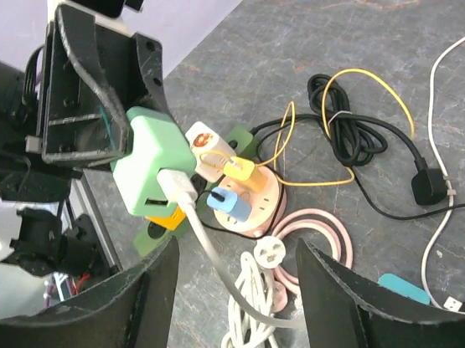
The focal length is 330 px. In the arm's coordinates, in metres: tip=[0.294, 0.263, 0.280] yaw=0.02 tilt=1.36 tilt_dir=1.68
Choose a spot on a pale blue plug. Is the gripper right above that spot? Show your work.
Pale blue plug: pixel (235, 207)
Where the gripper would land: (341, 318)
Offset right in the image ≈ -0.097 m
Offset up in the image ≈ 0.130 m
Image right, in the arm's axes = (cos(yaw), sin(yaw)) = (cos(0.02), sin(0.02)) = (1.000, 0.020)
Image up, in the arm's axes = (-sin(yaw), cos(yaw)) = (-0.020, 1.000)
Move = offset right × image right + offset up × image up = -0.097 × (1.000, 0.020) + 0.130 × (-0.020, 1.000) = (-0.100, 0.128) m
Target = tip + move = (0.294, 0.263) + (-0.100, 0.128) = (0.194, 0.391) m
Length of the move = √((-0.100)² + 0.128²) = 0.162 m
Lined up (within 0.02 m)? 0.162 ≥ 0.02, so no
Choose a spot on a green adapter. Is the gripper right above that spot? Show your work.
Green adapter: pixel (161, 146)
Where the gripper would land: (341, 318)
Offset right in the image ≈ -0.021 m
Offset up in the image ≈ 0.039 m
Image right, in the arm's axes = (cos(yaw), sin(yaw)) = (cos(0.02), sin(0.02)) = (1.000, 0.020)
Image up, in the arm's axes = (-sin(yaw), cos(yaw)) = (-0.020, 1.000)
Move = offset right × image right + offset up × image up = -0.021 × (1.000, 0.020) + 0.039 × (-0.020, 1.000) = (-0.022, 0.039) m
Target = tip + move = (0.294, 0.263) + (-0.022, 0.039) = (0.272, 0.302) m
Length of the move = √((-0.022)² + 0.039²) = 0.045 m
Lined up (within 0.02 m)? 0.045 ≥ 0.02, so no
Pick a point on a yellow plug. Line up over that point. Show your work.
Yellow plug: pixel (242, 171)
Where the gripper would land: (341, 318)
Offset right in the image ≈ -0.084 m
Offset up in the image ≈ 0.174 m
Image right, in the arm's axes = (cos(yaw), sin(yaw)) = (cos(0.02), sin(0.02)) = (1.000, 0.020)
Image up, in the arm's axes = (-sin(yaw), cos(yaw)) = (-0.020, 1.000)
Move = offset right × image right + offset up × image up = -0.084 × (1.000, 0.020) + 0.174 × (-0.020, 1.000) = (-0.087, 0.172) m
Target = tip + move = (0.294, 0.263) + (-0.087, 0.172) = (0.207, 0.435) m
Length of the move = √((-0.087)² + 0.172²) = 0.193 m
Lined up already (within 0.02 m)? 0.193 ≥ 0.02, so no
